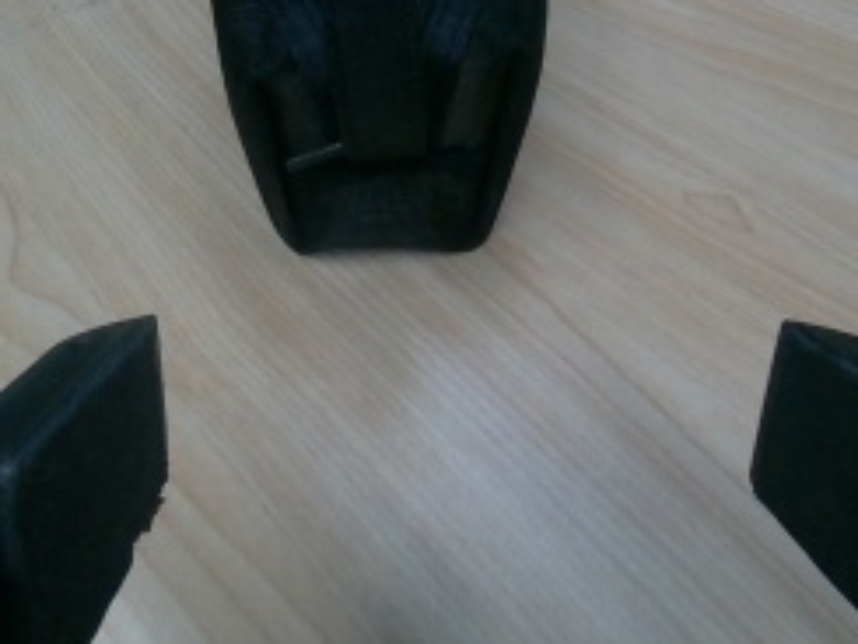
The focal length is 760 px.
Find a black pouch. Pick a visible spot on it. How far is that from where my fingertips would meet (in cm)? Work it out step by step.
Where the fingertips would meet: pixel (444, 372), depth ≈ 11.2 cm
Black pouch: pixel (379, 75), depth ≈ 15.5 cm
Ahead = object depth - fingertip depth = 15.5 - 11.2 = 4.3 cm
Right of the fingertips ≈ -1.0 cm
Down from the fingertips ≈ -5.8 cm
Total distance = sqrt(ahead^2 + right^2 + down^2) = sqrt(4.3^2 + (-1.0)^2 + (-5.8)^2) = 7.3 cm
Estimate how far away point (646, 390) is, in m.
0.18
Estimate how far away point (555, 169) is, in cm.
22.7
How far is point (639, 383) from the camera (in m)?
0.18
